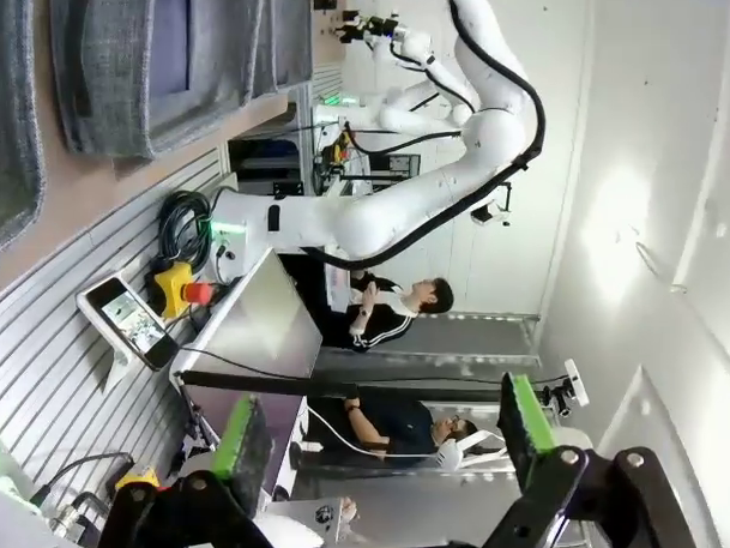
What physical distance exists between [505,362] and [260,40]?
3460 millimetres

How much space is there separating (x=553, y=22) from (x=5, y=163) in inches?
140.72

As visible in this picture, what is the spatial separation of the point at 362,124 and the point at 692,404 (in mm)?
2160

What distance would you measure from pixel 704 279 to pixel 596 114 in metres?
1.693

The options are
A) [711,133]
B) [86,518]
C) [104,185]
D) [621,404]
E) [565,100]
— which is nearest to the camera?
[104,185]

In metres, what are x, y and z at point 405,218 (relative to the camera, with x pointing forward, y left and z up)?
(0.856, -0.081, 0.110)

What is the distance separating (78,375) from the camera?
0.504 m

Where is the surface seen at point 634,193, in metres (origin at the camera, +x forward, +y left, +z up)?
(2.332, -1.688, 0.510)

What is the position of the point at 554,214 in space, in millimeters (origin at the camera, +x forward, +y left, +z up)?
(3462, -1619, 518)

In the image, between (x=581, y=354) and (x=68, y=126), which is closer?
(x=68, y=126)

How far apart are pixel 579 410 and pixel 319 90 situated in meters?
2.876

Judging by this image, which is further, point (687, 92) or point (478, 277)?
point (478, 277)

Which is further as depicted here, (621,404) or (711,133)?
(621,404)

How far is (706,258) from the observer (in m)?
1.632

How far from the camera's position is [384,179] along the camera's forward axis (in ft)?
8.954

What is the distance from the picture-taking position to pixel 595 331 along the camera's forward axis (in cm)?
284.5

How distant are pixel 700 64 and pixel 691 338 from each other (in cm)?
138.4

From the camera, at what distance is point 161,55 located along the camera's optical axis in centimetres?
43.6

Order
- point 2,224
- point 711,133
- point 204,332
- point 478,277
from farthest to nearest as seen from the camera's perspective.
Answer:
1. point 478,277
2. point 711,133
3. point 204,332
4. point 2,224

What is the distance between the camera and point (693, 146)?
5.542 ft

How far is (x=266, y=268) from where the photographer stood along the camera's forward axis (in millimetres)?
1163

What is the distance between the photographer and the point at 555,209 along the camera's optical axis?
343.9 centimetres

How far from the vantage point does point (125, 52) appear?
0.872 feet
